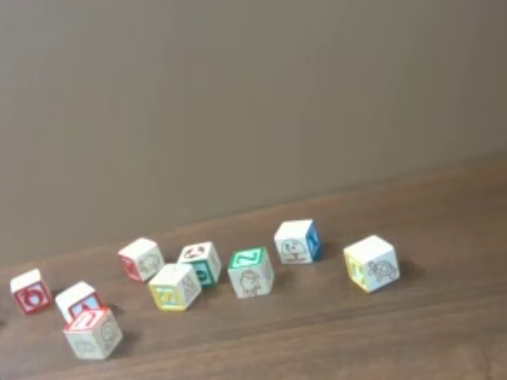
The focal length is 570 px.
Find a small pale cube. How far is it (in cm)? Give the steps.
Position in the image: (368, 255)
Edge pixels: (348, 275), (395, 251)
Size in the image = √((395 - 348)² + (275 - 251)²) = 53 px
Physical size ≈ 4.2 cm
Distance = focal length × physical size / size in the image = 570 × 4.2 / 53 = 45.2 cm
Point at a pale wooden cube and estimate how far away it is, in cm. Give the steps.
Position in the image: (176, 288)
Edge pixels: (150, 287), (200, 287)
Size in the image = 200 - 150 = 50 px
Physical size ≈ 4.4 cm
Distance = focal length × physical size / size in the image = 570 × 4.4 / 50 = 50.2 cm
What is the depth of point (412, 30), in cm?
55.8
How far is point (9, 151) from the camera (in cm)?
62.9
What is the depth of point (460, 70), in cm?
57.4
